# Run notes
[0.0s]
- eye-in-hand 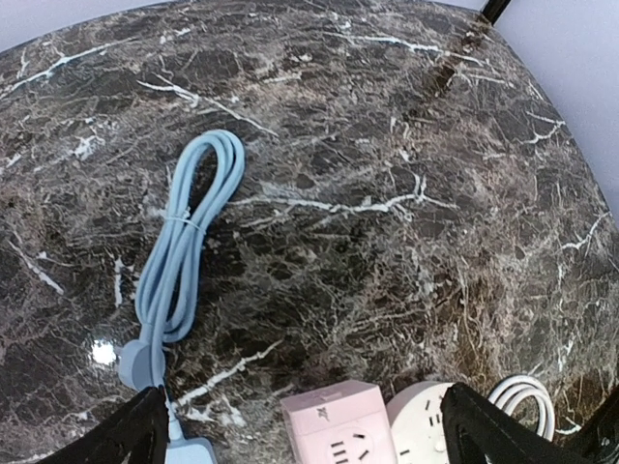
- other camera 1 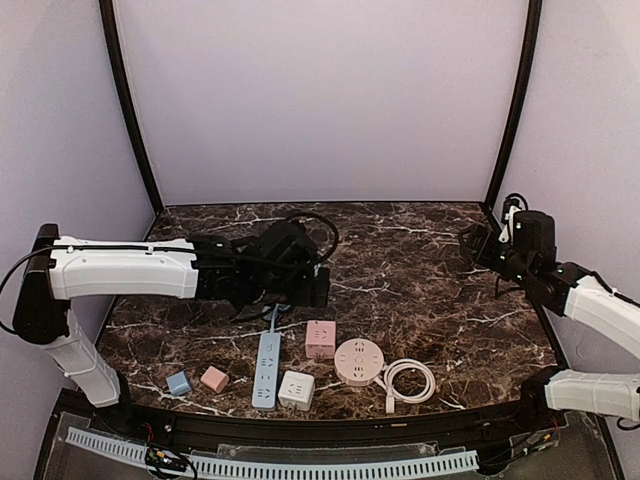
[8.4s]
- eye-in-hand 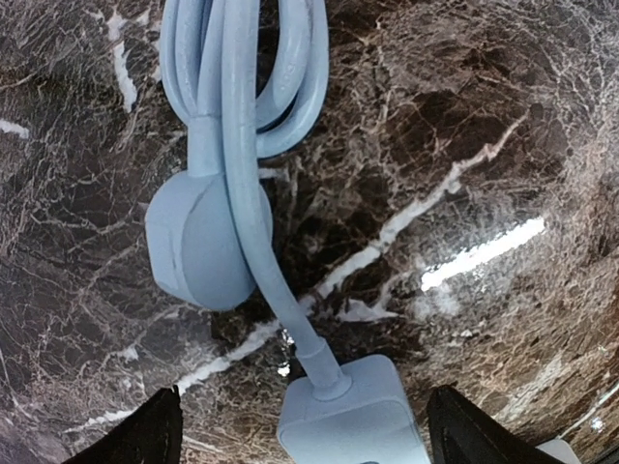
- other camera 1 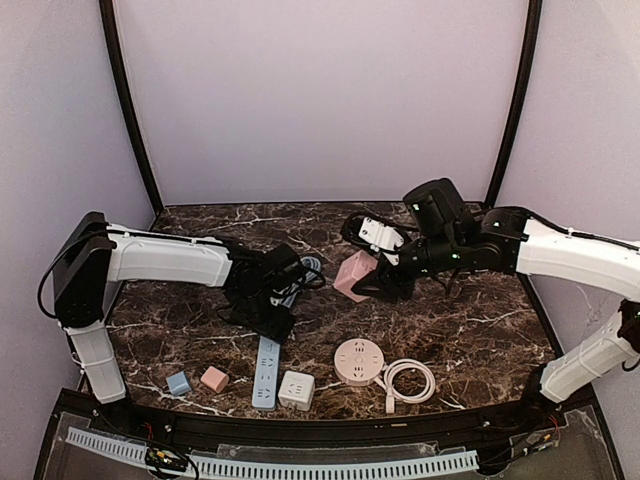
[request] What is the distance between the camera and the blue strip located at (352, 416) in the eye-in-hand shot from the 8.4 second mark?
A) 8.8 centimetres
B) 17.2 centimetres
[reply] A
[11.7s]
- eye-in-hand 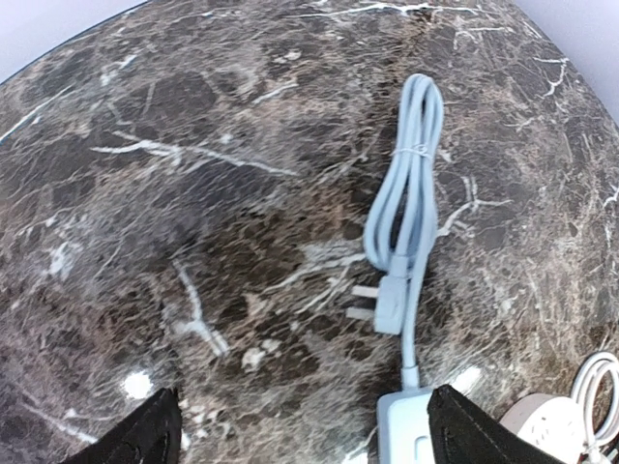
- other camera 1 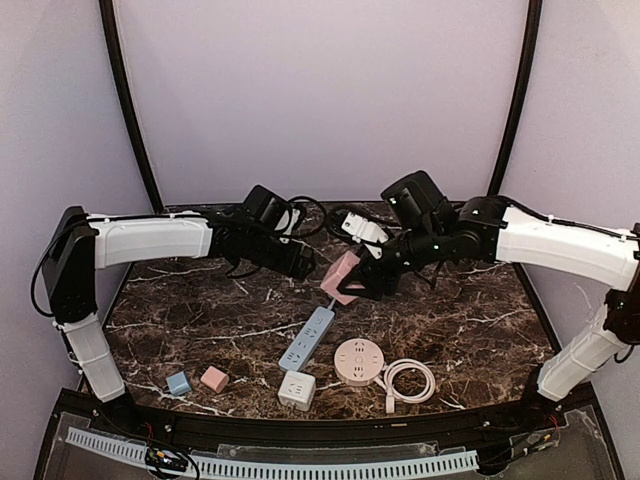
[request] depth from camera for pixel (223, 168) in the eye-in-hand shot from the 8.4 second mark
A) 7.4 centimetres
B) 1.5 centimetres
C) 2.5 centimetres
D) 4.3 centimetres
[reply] A
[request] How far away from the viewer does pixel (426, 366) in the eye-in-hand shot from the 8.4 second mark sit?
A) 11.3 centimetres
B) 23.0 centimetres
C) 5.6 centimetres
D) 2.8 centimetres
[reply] A
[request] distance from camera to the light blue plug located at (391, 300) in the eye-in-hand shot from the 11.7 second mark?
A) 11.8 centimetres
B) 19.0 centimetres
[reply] B
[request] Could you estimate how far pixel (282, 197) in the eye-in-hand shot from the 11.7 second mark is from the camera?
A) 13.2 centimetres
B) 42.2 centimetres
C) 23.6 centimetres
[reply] C
